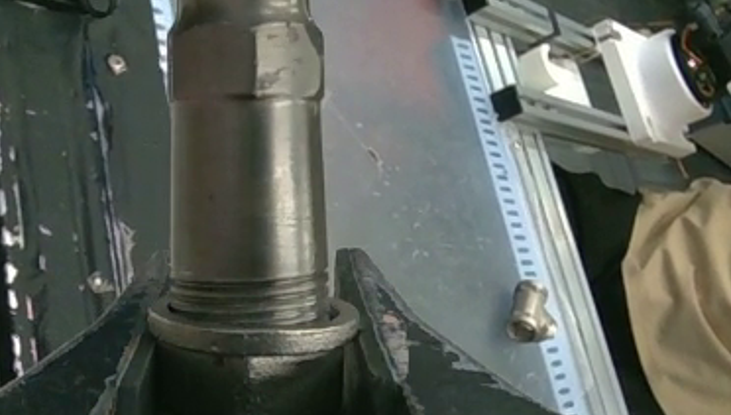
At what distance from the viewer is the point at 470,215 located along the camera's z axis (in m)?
0.703

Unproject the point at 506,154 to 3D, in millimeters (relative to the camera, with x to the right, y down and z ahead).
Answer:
(125, -49, 789)

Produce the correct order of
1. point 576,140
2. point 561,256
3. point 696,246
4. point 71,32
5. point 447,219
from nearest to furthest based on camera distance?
point 71,32 < point 447,219 < point 561,256 < point 576,140 < point 696,246

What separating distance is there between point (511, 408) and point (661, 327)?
0.959m

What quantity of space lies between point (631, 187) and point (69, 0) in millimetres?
839

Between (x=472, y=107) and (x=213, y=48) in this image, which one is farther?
(x=472, y=107)

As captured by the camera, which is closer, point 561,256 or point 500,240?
point 500,240

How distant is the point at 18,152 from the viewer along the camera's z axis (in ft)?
1.296

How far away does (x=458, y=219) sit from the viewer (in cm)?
68.7

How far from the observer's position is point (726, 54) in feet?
3.242

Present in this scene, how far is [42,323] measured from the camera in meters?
0.379

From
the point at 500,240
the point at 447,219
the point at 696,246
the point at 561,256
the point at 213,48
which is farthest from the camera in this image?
the point at 696,246

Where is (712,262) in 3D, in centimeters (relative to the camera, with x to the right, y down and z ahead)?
(38.0, 5.9, 99.1)

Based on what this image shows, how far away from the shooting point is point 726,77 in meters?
0.995

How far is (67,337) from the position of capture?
1.267 feet

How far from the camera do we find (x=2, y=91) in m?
0.398

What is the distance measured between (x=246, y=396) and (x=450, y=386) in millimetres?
23

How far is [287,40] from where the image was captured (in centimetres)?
9.8

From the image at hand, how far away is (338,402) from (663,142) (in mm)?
975

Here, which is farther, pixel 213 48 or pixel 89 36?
pixel 89 36

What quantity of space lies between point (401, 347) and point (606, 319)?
0.928 meters

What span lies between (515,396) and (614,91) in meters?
0.963

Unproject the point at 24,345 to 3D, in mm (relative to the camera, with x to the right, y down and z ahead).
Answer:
(-153, 62, 369)
